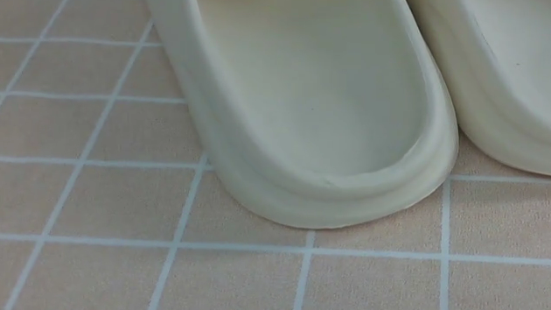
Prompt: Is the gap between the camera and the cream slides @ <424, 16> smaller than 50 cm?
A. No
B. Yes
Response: B. Yes

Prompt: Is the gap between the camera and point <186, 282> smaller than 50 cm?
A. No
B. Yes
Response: B. Yes

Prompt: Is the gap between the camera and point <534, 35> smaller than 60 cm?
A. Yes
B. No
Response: A. Yes

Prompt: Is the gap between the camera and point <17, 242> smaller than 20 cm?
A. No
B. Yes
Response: A. No

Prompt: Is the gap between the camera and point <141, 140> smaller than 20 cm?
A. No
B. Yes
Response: A. No

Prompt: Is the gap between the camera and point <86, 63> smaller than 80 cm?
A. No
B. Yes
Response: B. Yes

